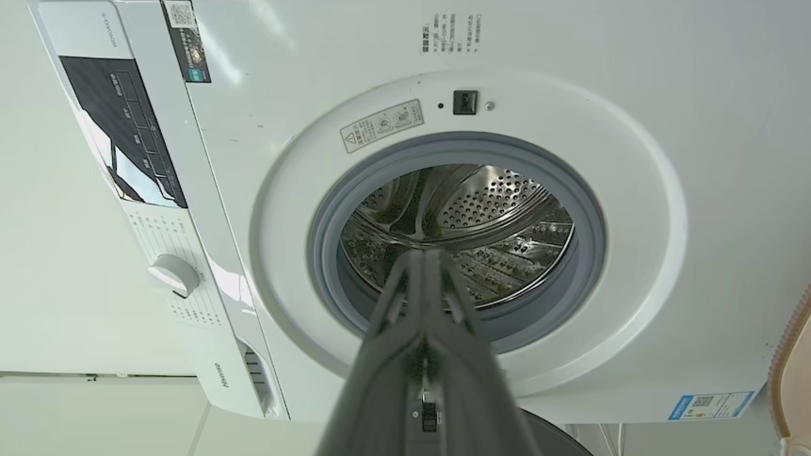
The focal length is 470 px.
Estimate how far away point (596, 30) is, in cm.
37.4
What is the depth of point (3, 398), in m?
1.668
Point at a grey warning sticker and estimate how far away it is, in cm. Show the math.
Position in the image: (398, 118)
Opposite edges: (343, 140), (421, 109)
Apparent size = √((421 − 343)² + (140 − 109)²) = 84 px
True size ≈ 8.1 cm
Depth = focal length × true size / apparent size = 470 × 8.1 / 84 = 45.3 cm
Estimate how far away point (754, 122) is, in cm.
42.2
